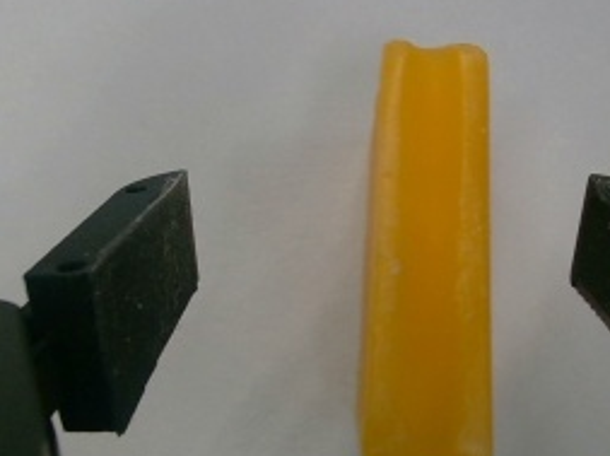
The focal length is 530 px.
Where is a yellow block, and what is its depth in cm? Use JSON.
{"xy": [425, 380], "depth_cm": 12.1}
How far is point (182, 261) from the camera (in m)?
0.10
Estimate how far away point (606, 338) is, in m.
0.19
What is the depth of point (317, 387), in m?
0.18
